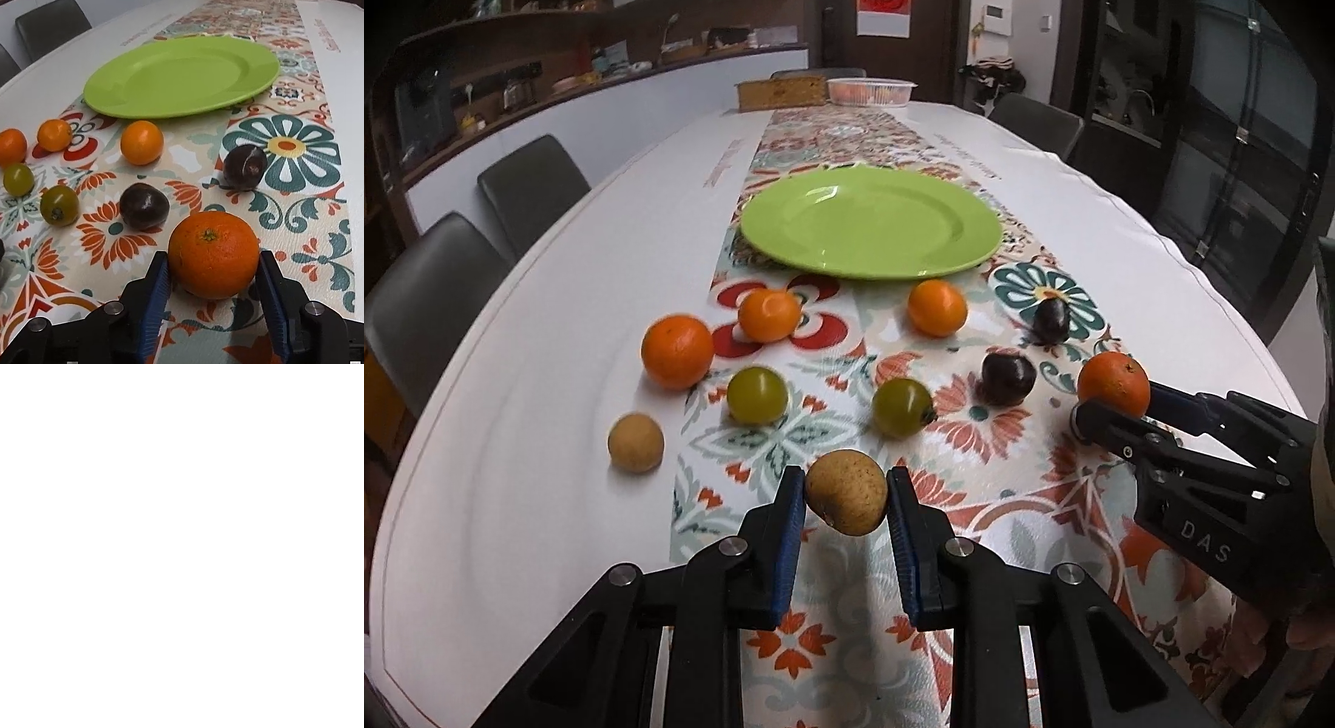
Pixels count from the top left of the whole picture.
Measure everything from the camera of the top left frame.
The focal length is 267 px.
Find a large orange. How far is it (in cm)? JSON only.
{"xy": [214, 254], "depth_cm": 9.9}
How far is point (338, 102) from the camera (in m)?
0.244
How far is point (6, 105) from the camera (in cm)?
32.7
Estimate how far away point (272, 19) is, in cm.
50.5
